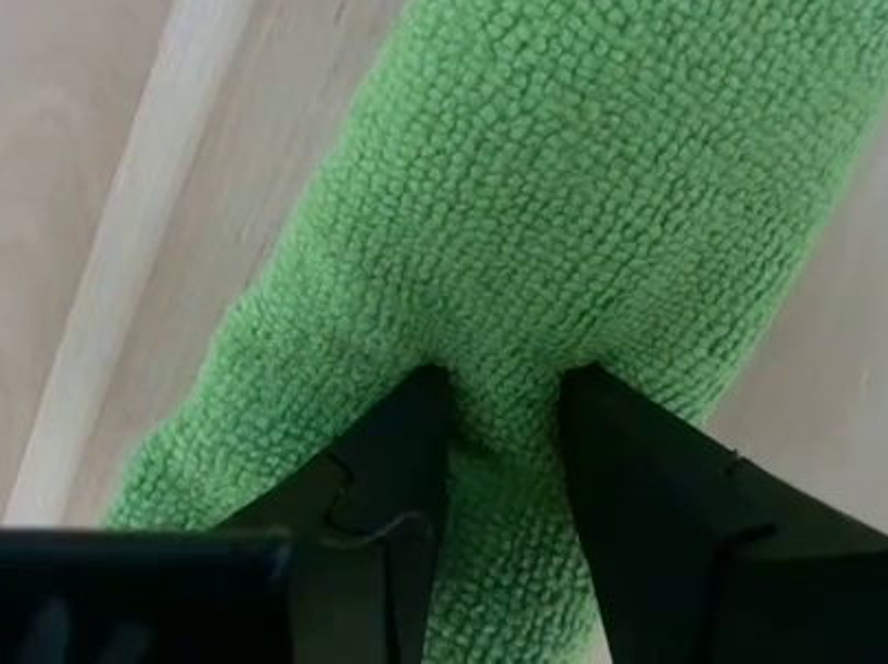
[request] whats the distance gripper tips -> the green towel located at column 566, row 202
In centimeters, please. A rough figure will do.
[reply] Close to 3 centimeters.
